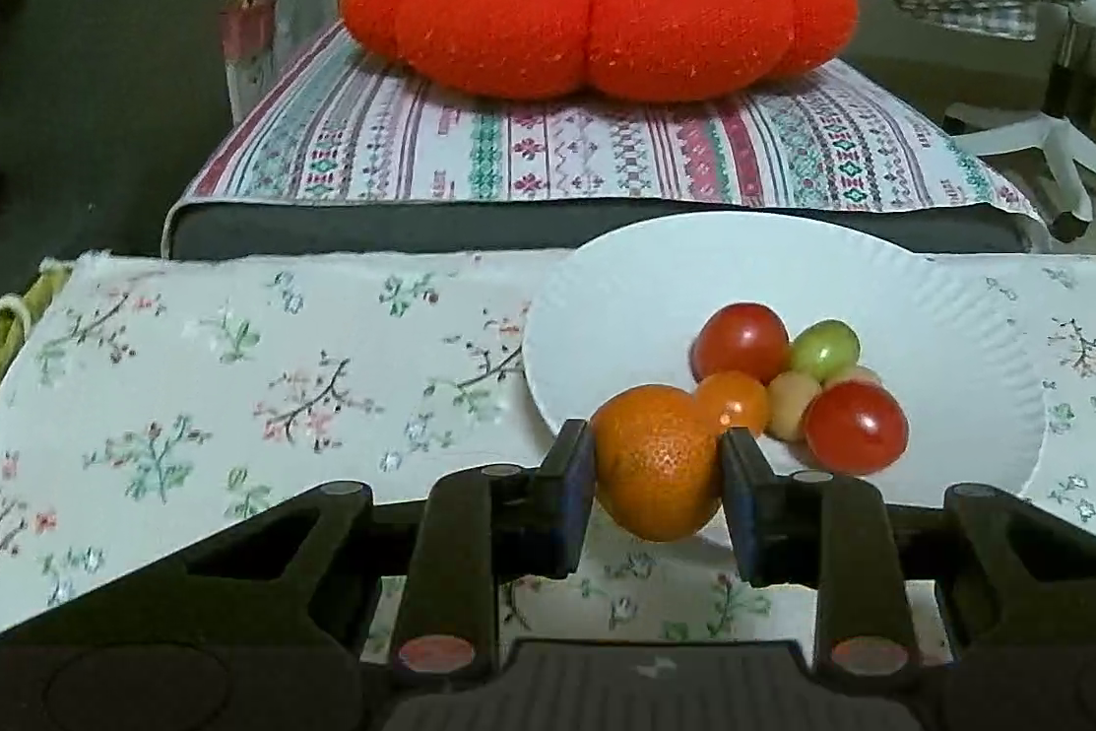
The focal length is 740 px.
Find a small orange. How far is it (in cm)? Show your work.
Location: (658, 463)
Edge pixels: (656, 386), (656, 542)
Span in the image = 542 - 386 = 156 px
Actual span: about 3.1 cm
Depth = focal length * actual span / span in the image = 740 * 3.1 / 156 = 14.7 cm
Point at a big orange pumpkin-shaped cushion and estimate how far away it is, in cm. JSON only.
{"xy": [599, 3], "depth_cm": 38.4}
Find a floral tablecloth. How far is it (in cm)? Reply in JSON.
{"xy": [215, 387], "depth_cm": 27.2}
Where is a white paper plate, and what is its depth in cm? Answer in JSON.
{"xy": [973, 348], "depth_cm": 30.6}
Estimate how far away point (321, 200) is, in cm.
36.2
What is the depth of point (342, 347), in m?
0.310
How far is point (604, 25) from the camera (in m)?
0.385
